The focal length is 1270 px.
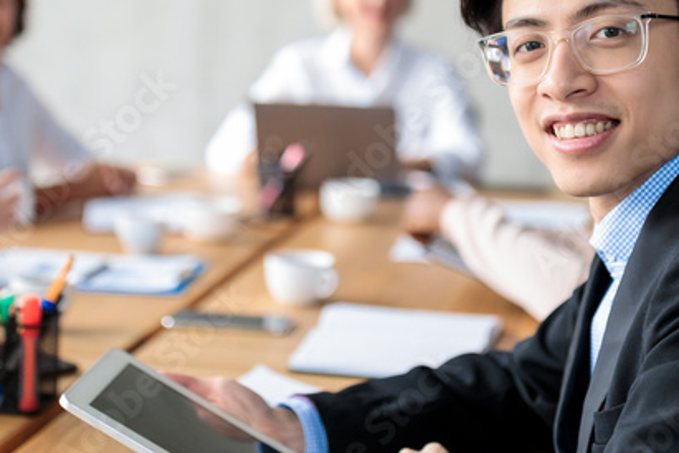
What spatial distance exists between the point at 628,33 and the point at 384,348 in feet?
2.73

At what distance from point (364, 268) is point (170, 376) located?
113 centimetres

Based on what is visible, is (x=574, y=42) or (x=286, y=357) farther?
(x=286, y=357)

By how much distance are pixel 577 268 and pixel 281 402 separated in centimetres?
81

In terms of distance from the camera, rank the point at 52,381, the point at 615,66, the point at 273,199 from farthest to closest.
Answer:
1. the point at 273,199
2. the point at 52,381
3. the point at 615,66

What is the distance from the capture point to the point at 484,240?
2295 mm

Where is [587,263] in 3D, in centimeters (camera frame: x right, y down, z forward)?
(41, 6, 218)

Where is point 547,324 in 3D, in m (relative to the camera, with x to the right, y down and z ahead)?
(0.25, 0.12, 1.56)

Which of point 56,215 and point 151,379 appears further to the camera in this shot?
point 56,215

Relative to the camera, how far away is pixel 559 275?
215cm

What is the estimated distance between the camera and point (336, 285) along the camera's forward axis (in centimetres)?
227

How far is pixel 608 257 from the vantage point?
132cm

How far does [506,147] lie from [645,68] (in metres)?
3.88

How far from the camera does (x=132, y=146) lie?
5353 millimetres

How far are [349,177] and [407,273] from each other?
2.85ft

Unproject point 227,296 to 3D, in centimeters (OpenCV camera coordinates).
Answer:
(-20, 13, 227)

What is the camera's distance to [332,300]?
227 centimetres

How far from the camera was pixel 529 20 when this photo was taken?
1241mm

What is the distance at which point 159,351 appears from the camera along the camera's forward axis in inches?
74.5

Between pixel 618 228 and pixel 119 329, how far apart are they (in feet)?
3.12

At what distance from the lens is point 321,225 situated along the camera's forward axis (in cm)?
298

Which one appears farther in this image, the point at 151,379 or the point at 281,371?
the point at 281,371

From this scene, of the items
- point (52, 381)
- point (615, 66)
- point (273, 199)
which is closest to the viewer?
point (615, 66)
